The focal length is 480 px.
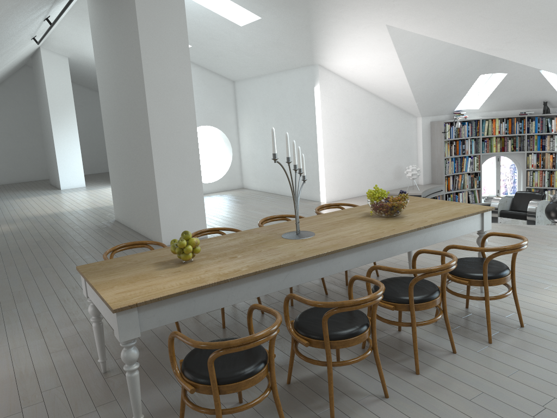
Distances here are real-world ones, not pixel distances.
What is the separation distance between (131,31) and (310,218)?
4.14m

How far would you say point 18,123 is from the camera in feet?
56.5

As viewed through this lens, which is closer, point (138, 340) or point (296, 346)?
point (296, 346)

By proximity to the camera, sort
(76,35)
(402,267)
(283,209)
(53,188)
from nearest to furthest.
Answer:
(402,267)
(283,209)
(76,35)
(53,188)

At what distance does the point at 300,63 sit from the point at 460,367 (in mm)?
7016

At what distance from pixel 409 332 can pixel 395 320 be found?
9.3 inches

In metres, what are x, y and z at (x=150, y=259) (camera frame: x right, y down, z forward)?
(-0.90, 0.46, 3.41)

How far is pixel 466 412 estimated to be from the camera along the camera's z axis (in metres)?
2.74

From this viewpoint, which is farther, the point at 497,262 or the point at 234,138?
the point at 234,138

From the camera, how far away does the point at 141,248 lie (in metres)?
6.91

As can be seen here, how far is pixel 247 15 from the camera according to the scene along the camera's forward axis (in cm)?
793

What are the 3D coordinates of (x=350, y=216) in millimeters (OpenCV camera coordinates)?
(646, 200, 4318)

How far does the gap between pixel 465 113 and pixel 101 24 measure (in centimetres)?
770

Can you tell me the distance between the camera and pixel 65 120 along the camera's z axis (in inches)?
562

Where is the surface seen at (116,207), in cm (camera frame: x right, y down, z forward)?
(-302, 24, 896)

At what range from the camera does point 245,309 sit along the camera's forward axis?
445 centimetres

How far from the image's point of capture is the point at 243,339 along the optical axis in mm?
2247

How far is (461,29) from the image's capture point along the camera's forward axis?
6.22 m

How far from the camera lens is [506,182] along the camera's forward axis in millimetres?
26093

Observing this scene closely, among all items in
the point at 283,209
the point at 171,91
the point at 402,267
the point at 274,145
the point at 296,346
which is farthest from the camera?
the point at 283,209

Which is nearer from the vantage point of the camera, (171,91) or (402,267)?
(402,267)

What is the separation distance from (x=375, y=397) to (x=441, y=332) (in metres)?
1.04

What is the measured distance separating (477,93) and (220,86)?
19.1 ft
